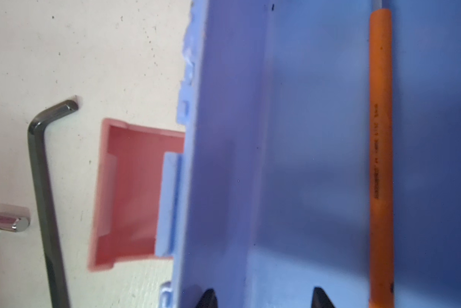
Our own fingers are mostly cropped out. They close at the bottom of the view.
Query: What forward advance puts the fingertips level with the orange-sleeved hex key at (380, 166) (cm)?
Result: 4.6
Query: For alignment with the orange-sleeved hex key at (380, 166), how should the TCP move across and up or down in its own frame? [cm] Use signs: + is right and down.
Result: 6.1, -2.8
